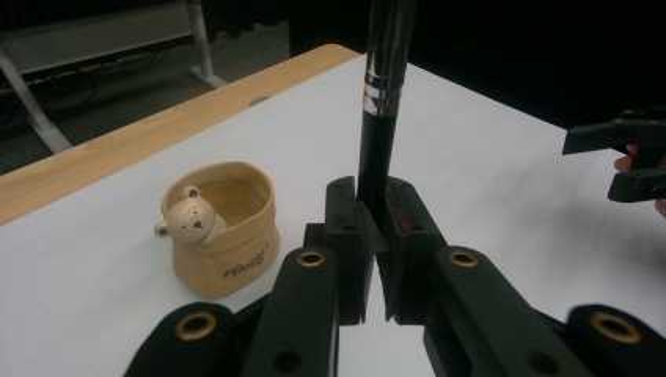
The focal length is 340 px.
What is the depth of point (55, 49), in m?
1.277
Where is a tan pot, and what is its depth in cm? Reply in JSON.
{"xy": [220, 261], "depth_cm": 23.4}
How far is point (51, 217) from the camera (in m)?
0.306
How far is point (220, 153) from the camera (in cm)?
38.6
